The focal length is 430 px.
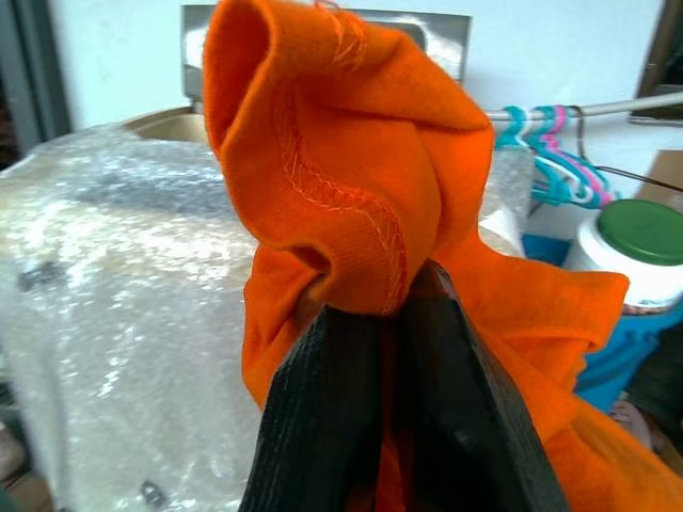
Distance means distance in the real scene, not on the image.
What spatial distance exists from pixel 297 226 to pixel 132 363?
34.1cm

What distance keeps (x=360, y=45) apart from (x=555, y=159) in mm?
720

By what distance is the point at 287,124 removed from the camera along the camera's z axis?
0.220ft

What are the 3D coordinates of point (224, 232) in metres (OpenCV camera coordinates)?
(-0.085, -0.013, 0.314)

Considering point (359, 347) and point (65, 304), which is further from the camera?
point (65, 304)

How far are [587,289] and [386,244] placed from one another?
0.09 m

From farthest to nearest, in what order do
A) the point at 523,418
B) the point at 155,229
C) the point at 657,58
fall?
the point at 657,58
the point at 155,229
the point at 523,418

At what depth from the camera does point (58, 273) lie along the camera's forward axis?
13.06 inches

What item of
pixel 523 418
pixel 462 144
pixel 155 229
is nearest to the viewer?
pixel 523 418

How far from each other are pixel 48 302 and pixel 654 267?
64.8cm

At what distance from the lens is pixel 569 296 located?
0.12m

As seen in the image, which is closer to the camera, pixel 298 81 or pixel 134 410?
pixel 298 81

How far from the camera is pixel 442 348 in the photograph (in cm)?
6.2

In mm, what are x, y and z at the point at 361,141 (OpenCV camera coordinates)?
(3, -19, 74)

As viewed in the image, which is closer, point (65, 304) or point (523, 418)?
point (523, 418)

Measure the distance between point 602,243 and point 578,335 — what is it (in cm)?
53.9

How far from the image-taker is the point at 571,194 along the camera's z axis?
2.170ft

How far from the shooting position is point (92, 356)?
355 millimetres

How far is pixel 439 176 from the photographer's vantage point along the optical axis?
89 millimetres

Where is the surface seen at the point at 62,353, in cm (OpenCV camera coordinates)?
(-23.3, 8.6, 35.9)

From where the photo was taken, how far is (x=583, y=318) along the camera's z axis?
115 mm

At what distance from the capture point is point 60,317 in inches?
13.54
